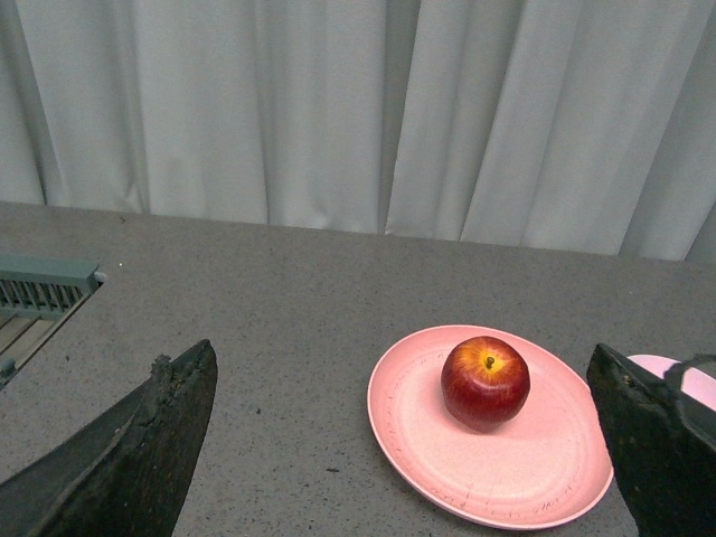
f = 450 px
Q: Would the salmon-pink plate @ (533,474) be on the left or right hand side of a person facing the camera head-on?
A: left
Q: Cutting the print down the middle and keeping only the left piece, would you still have most of the salmon-pink plate @ (533,474)?
A: no
Q: To make the centring error on the apple worse, should the camera be rotated right or left?
A: left
Q: Hit the apple sideways toward the farthest side edge of the frame. Which way is that, right or left?
A: left
